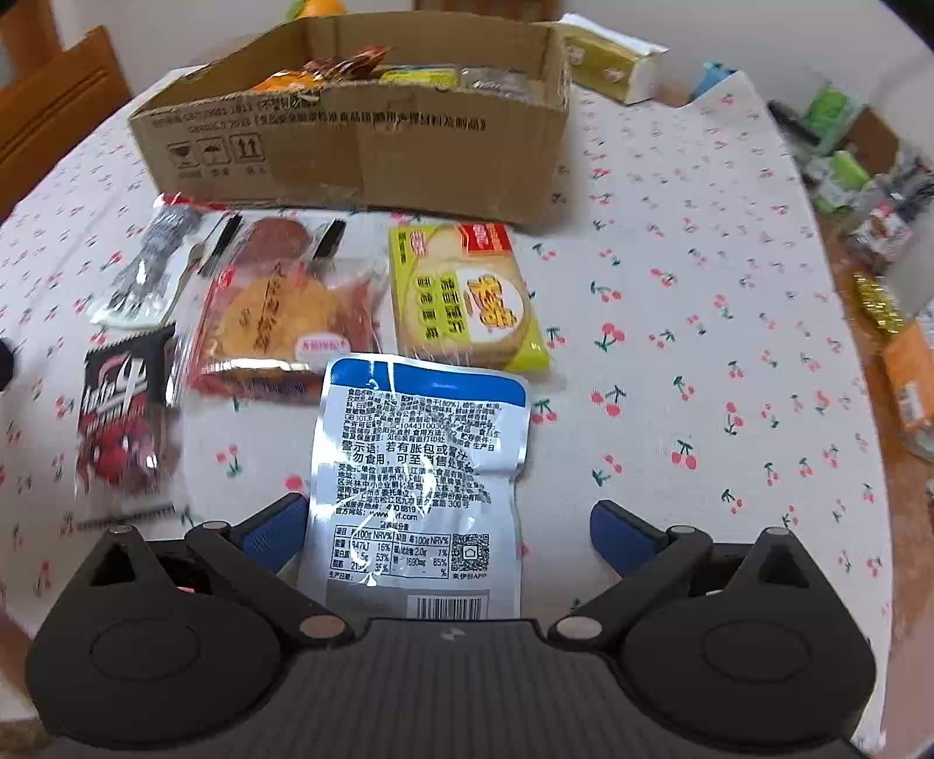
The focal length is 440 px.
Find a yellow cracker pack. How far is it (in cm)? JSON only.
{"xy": [467, 298], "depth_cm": 17.5}
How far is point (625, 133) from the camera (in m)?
0.309
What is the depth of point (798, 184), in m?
0.263
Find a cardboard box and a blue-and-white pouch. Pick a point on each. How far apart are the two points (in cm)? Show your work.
Cardboard box: at (351, 146), depth ≈ 18.5 cm
Blue-and-white pouch: at (421, 467), depth ≈ 14.5 cm
Difference across the image ≈ 15.4 cm
Depth difference = 18.5 - 14.5 = 4.0 cm
Total distance = √(difference across the image² + depth difference²) = √(15.4² + 4.0²) = 15.9 cm
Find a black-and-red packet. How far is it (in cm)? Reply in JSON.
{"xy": [123, 409], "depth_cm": 14.3}
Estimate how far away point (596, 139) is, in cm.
29.5
